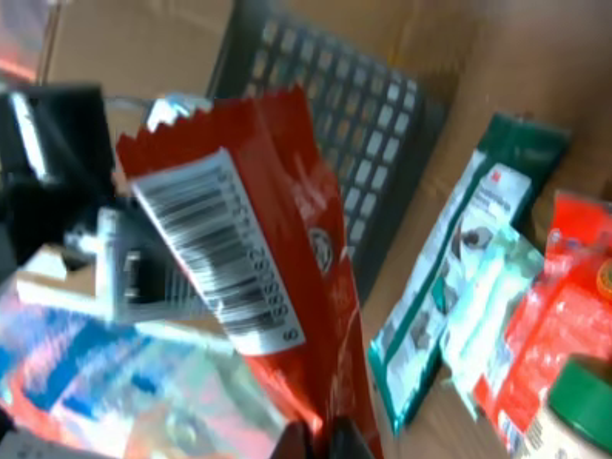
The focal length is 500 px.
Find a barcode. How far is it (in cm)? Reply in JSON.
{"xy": [191, 194], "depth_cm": 7.8}
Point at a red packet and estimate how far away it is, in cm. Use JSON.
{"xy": [232, 179], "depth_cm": 7.9}
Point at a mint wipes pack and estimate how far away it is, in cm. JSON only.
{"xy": [517, 154], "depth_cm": 41.6}
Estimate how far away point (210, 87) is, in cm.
54.4
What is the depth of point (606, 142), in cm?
33.2
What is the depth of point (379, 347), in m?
0.567
